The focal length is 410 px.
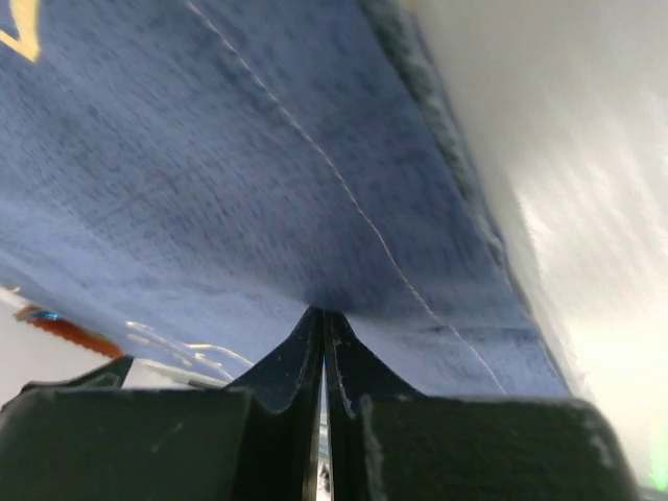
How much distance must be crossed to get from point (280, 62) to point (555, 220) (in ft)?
0.17

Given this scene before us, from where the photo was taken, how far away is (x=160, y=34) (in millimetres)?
65

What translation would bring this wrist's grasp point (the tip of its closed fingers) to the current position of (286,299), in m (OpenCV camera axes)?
(-0.013, -0.004, -0.001)

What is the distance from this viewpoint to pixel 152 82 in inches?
2.96

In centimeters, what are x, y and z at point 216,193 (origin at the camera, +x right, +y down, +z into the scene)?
(-2.9, -1.5, 10.2)

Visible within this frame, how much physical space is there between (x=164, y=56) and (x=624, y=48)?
0.216ft

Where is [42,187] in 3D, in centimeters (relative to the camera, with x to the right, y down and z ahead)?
(-10.2, -2.3, 14.2)

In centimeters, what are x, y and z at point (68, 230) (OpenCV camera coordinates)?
(-11.5, -1.0, 17.5)

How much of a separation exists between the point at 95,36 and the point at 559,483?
0.09m

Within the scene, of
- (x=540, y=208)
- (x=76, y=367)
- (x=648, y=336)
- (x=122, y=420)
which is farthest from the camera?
(x=76, y=367)

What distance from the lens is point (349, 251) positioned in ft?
0.34

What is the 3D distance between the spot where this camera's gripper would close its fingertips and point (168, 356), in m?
0.36

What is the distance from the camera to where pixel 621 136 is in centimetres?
5.0

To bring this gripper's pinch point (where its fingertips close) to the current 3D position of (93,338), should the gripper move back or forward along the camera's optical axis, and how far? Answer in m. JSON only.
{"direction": "forward", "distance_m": 0.476}

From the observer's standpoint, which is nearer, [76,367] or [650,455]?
[650,455]

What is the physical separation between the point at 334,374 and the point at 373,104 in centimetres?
5.5

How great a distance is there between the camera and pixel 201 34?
0.204ft

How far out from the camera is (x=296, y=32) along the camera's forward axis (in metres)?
0.06

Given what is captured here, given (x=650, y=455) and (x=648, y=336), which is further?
(x=650, y=455)

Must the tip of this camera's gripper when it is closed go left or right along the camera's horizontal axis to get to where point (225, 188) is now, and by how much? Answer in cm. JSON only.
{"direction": "left", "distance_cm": 2.2}

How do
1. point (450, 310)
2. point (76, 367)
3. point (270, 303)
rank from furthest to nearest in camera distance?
point (76, 367)
point (270, 303)
point (450, 310)

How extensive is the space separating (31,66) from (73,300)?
0.31 metres

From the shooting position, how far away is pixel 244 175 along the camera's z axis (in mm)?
91

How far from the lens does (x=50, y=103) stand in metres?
0.09

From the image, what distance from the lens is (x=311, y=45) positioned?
5.7 centimetres

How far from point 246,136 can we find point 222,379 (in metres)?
0.41

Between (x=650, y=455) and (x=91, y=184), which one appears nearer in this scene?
(x=91, y=184)
